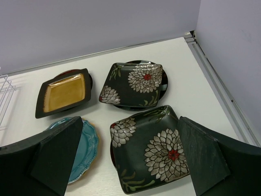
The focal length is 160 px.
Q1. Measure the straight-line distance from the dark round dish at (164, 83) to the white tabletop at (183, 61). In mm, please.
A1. 155 mm

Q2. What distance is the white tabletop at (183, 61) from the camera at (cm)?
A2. 60.9 cm

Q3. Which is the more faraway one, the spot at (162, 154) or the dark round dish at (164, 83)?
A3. the dark round dish at (164, 83)

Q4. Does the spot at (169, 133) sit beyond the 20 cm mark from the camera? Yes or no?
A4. yes

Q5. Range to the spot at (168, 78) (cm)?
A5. 57.5 cm

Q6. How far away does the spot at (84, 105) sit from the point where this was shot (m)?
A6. 0.574 m

